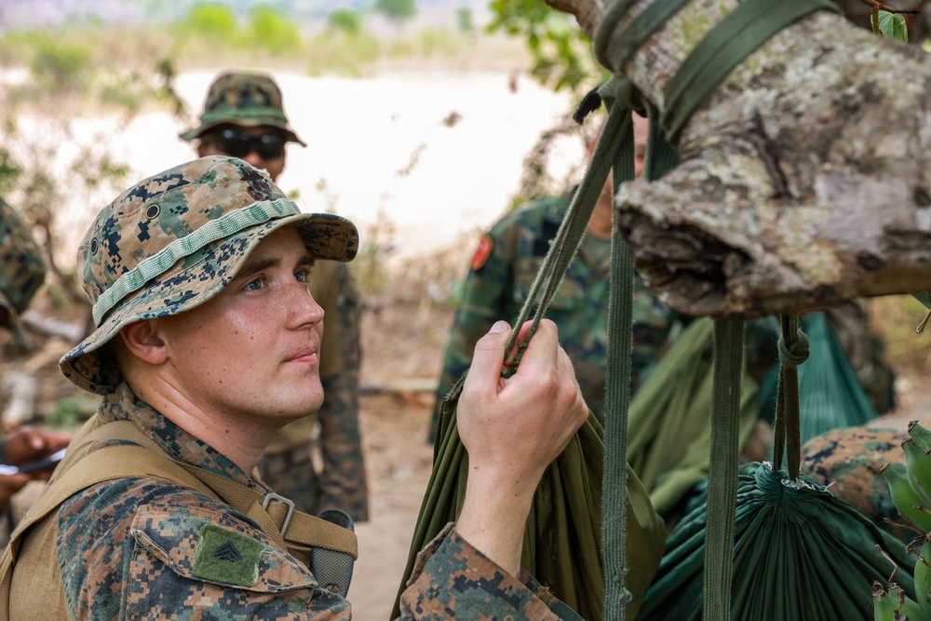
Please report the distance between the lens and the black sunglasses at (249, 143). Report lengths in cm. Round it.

275 cm

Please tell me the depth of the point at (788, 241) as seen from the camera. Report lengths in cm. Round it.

139 cm

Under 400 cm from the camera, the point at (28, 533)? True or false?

true

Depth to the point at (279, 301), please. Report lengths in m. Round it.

1.80 m

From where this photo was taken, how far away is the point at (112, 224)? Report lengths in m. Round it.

1.80 m

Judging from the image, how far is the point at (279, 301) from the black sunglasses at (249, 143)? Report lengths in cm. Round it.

102 cm

